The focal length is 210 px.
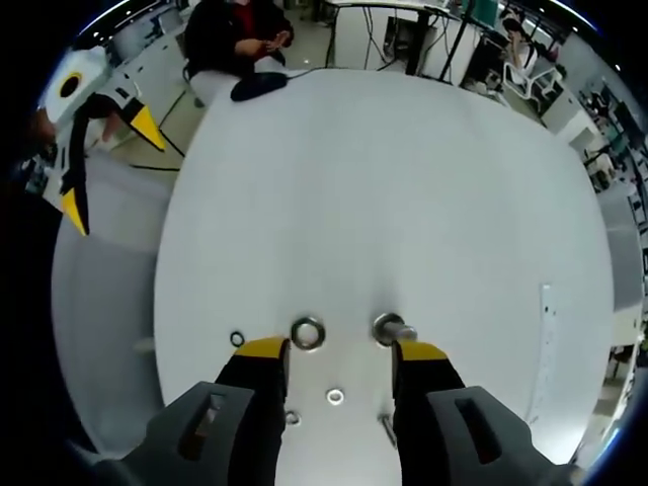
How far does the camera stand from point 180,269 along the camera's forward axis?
0.737 feet

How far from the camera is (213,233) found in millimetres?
236

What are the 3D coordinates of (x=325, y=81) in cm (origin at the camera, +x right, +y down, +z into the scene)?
(-1.2, -30.9, 31.2)

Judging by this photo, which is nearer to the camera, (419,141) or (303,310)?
(303,310)

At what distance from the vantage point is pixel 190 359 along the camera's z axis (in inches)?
7.69

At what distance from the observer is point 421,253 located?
9.01 inches

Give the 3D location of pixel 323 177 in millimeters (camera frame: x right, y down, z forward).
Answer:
(-10, -86, 254)

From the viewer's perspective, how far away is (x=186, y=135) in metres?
1.229

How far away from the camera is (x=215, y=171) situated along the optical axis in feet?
0.854

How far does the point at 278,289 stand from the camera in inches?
8.65

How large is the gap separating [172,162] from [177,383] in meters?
1.340

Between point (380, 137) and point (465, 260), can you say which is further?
point (380, 137)

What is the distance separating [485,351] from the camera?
0.195m

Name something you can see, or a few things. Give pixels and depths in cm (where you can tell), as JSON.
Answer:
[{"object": "person", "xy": [238, 39]}, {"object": "large washer", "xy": [307, 331], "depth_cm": 20.8}, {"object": "large bolt", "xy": [390, 329], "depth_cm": 17.3}]

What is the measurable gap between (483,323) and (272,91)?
19.30 inches

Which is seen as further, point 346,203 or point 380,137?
point 380,137

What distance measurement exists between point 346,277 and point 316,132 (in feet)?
0.676

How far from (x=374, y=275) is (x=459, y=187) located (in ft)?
0.577
